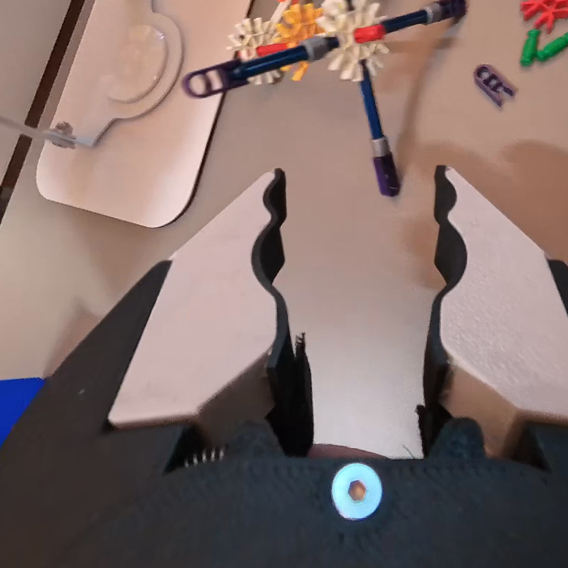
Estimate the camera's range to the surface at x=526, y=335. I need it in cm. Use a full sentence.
The distance from the camera to the surface at x=526, y=335 is 6.9 cm.

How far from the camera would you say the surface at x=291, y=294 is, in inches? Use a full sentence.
From the viewpoint of this photo, the surface at x=291, y=294 is 9.2 in away.

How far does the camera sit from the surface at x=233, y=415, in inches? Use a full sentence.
The camera sees the surface at x=233, y=415 at a depth of 2.9 in.

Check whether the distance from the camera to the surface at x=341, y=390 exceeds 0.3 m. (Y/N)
N

